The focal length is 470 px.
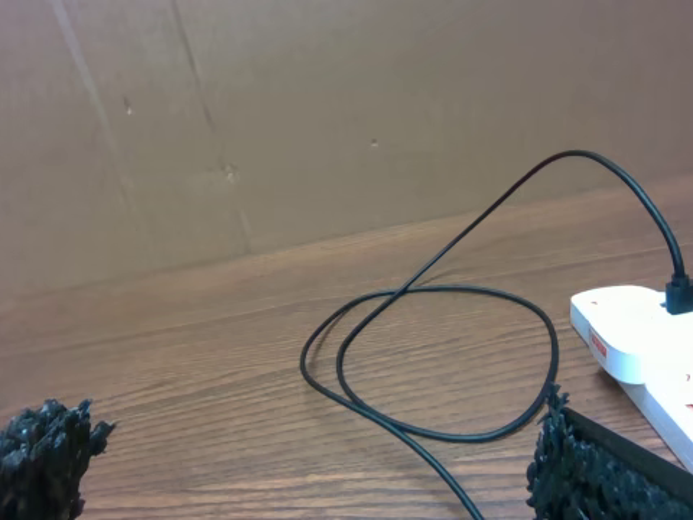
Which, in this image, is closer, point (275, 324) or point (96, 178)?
point (275, 324)

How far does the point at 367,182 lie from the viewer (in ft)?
2.004

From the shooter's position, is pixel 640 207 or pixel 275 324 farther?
pixel 640 207

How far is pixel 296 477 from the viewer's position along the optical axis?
0.306m

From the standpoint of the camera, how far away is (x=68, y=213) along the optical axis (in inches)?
24.75

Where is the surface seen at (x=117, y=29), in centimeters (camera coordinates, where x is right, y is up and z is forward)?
(-27.0, 27.2, 53.1)

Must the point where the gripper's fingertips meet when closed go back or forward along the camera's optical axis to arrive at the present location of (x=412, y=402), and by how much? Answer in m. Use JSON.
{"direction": "forward", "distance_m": 0.252}

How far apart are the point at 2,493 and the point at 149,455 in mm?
320

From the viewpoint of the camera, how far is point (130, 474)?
336mm

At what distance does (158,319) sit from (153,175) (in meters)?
0.198

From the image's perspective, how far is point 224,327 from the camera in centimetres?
49.4

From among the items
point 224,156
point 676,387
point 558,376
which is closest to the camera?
point 676,387

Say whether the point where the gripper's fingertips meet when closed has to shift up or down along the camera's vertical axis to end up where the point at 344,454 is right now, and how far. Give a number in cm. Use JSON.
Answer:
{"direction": "down", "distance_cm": 9.6}

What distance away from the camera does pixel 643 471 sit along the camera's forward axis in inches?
2.73

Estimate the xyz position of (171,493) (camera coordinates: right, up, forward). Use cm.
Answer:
(-12.1, -16.0, 31.3)

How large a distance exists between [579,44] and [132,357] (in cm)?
60.1

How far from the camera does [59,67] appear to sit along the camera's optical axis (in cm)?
54.8

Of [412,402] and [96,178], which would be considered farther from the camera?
[96,178]

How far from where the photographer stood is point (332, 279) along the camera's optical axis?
21.15 inches

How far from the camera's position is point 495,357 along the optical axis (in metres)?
0.370

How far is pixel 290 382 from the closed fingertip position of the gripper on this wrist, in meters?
0.309

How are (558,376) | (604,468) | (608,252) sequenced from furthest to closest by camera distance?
(608,252)
(558,376)
(604,468)

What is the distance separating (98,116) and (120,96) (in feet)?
0.135

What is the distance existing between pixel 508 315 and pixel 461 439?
0.142 metres

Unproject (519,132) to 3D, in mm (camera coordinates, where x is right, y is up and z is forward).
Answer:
(210, 156, 584)

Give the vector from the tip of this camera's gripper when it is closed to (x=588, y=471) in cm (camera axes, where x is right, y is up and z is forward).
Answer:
(4.7, -0.1, -1.4)

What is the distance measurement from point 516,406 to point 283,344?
21.2cm
